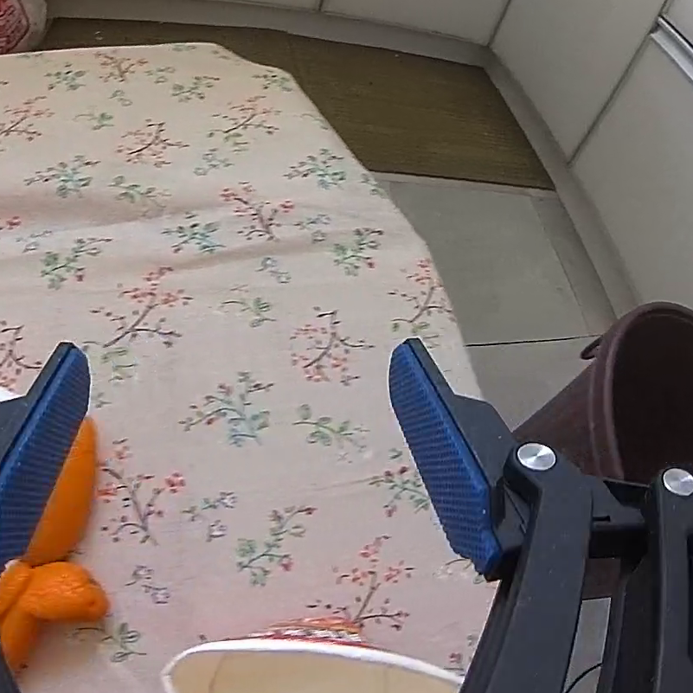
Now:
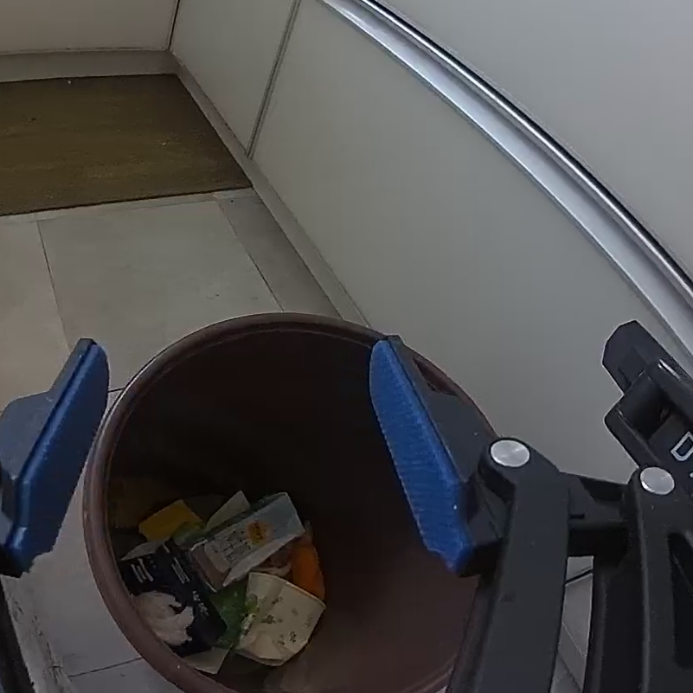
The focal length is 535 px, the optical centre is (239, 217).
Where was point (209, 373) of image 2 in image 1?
[633, 338]
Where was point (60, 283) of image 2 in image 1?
hidden
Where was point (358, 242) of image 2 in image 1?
[662, 260]
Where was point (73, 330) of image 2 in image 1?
hidden
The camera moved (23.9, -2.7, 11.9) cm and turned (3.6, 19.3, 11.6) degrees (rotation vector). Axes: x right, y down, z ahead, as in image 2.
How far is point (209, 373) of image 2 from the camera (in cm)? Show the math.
In image 1: (633, 338)
Lens distortion: too large to triangulate
Estimated depth ≈ 33.2 cm
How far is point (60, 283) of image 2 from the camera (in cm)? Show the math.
In image 1: hidden, so can't triangulate
Estimated depth ≈ 67.6 cm
